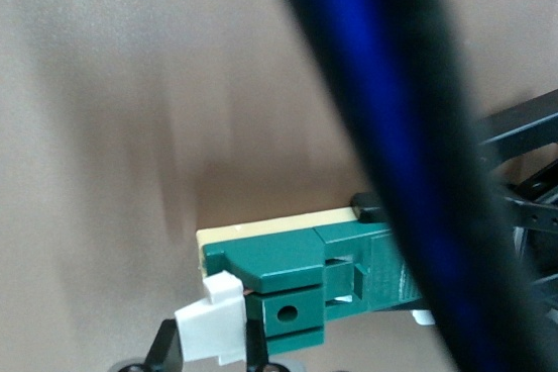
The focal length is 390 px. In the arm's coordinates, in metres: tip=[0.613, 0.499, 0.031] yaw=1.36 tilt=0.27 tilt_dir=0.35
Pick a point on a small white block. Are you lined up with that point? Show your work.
Small white block: at (211, 319)
Going straight down, the gripper lands at: (211, 345)
Gap right in the picture ≈ 0.000 m
Gap up in the picture ≈ 0.019 m
Picture right, in the arm's axes = (cos(yaw), sin(yaw)) = (cos(1.36), sin(1.36)) = (0.209, 0.978)
Picture up, in the arm's axes = (-sin(yaw), cos(yaw)) = (-0.978, 0.209)
Move = gap right × picture right + gap up × picture up = 0.000 × (0.209, 0.978) + 0.019 × (-0.978, 0.209) = (-0.019, 0.004) m
Target = tip + move = (0.613, 0.499) + (-0.019, 0.004) = (0.594, 0.503) m
Length of the move = √((-0.019)² + 0.004²) = 0.019 m
Lined up (within 0.02 m)? 0.019 < 0.02, so yes
